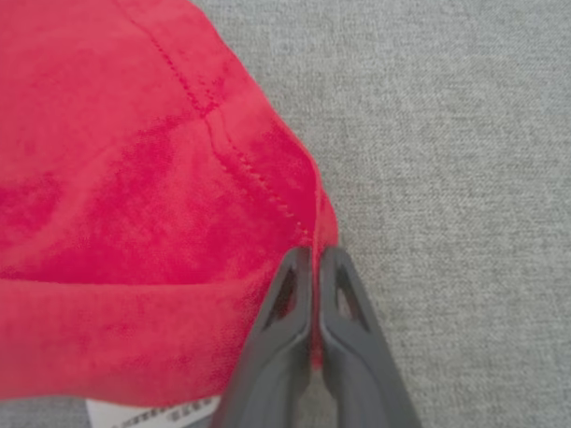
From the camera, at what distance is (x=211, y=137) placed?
119 millimetres

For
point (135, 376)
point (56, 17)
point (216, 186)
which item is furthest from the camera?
point (56, 17)

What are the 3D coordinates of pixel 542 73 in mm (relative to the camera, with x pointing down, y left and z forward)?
(-43, -78, 132)

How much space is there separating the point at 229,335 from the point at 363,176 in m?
0.05

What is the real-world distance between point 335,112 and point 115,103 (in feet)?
0.19

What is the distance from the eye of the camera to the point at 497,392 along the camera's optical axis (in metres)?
0.09

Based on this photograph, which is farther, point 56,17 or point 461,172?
point 56,17

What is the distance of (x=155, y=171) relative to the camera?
0.12m

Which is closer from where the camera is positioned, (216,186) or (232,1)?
(216,186)

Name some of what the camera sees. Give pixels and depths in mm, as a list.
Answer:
- white label (154, 423): 93 mm

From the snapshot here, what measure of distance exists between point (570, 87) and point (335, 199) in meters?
0.08

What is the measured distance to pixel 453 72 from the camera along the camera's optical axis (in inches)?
5.21

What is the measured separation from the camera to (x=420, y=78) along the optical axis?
13.1 cm

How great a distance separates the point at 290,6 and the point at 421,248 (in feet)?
0.30

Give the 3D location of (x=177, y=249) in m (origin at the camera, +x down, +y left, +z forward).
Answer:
(0.008, 0.024, 0.106)

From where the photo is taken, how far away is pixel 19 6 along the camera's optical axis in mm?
141

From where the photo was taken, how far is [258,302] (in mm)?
99

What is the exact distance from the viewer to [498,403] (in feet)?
0.29
